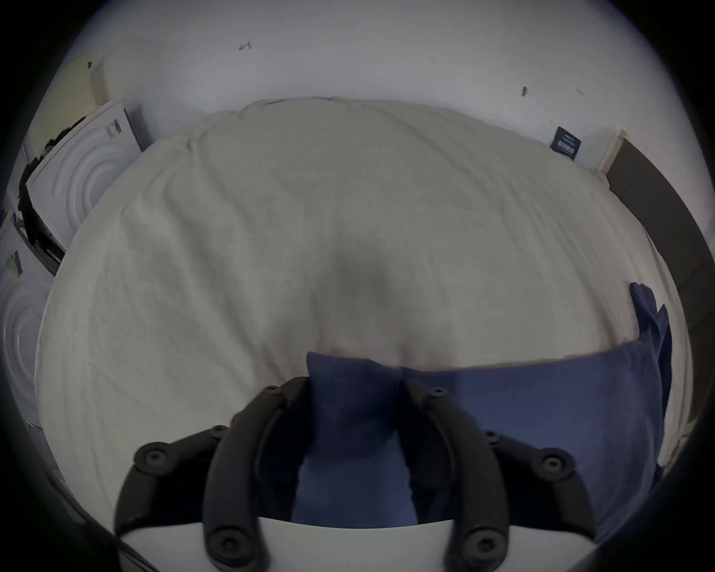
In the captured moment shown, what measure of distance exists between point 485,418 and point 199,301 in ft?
0.661

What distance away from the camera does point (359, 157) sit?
0.745ft

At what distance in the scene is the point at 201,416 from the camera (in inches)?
3.51

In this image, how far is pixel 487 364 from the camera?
111 millimetres

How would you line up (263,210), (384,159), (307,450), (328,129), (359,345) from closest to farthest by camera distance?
1. (307,450)
2. (359,345)
3. (263,210)
4. (384,159)
5. (328,129)

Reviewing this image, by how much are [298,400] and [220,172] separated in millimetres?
286

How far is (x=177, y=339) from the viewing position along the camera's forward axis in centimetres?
11.1

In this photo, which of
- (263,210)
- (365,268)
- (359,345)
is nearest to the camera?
(359,345)

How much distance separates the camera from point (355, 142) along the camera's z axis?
0.254m

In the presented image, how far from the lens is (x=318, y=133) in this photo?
0.276m

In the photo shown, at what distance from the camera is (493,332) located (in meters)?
0.122

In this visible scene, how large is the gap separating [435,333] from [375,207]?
116mm

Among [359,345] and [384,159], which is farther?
[384,159]

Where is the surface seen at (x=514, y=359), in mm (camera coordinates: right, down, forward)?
(106, 49, 112)

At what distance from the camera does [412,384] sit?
9.0cm

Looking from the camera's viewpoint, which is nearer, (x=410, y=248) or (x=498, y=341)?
(x=498, y=341)

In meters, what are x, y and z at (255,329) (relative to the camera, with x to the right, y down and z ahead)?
(-0.062, 0.025, 0.118)

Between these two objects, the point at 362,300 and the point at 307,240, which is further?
the point at 307,240

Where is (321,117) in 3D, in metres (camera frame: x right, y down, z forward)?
(-0.073, -0.340, 0.333)

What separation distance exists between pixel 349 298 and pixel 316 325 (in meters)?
0.026

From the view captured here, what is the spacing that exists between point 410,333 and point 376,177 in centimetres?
16.3

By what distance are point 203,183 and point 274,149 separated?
109mm

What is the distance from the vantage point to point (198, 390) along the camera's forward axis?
97 mm
